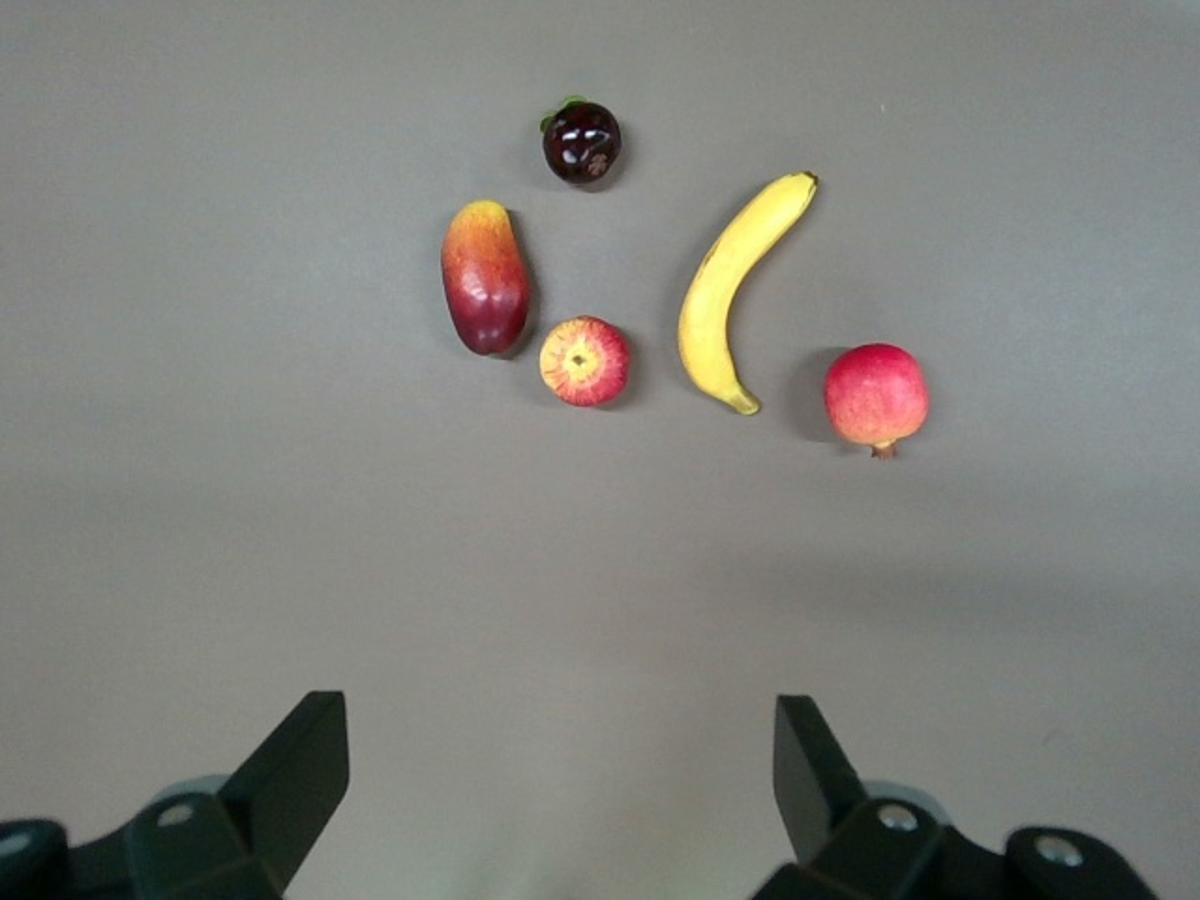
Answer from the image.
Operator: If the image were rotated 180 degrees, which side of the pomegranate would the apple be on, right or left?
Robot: right
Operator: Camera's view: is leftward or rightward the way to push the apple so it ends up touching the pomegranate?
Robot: rightward
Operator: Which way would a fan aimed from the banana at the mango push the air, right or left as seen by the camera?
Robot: left
